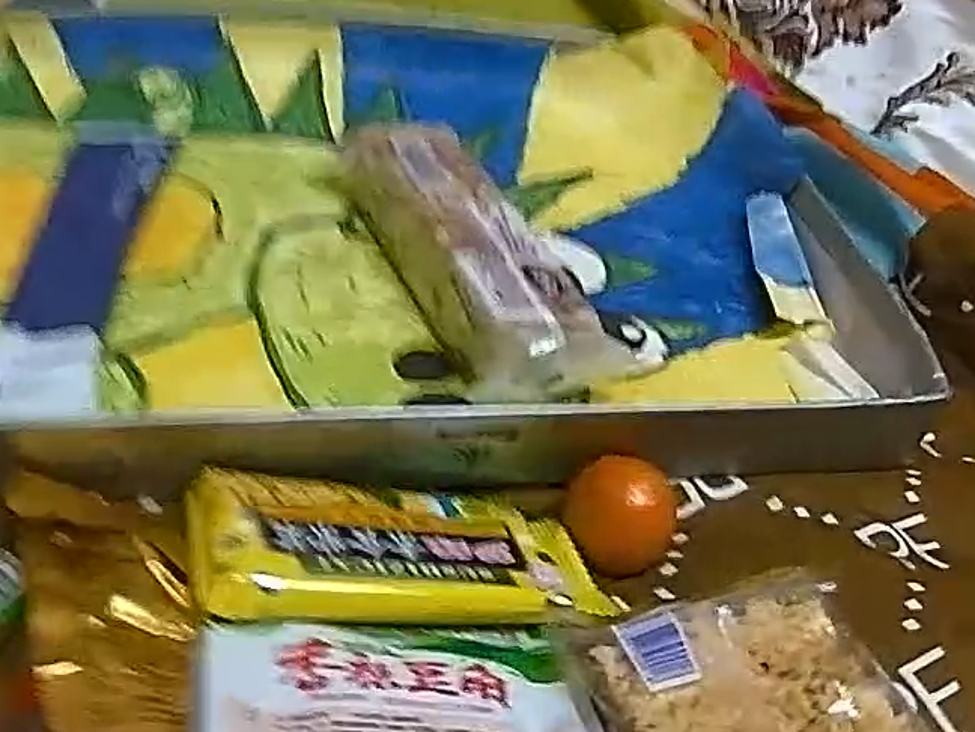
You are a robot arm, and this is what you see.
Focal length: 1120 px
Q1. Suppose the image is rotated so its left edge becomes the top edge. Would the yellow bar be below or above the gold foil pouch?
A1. below

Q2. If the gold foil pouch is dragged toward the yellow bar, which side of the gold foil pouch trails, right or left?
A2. left

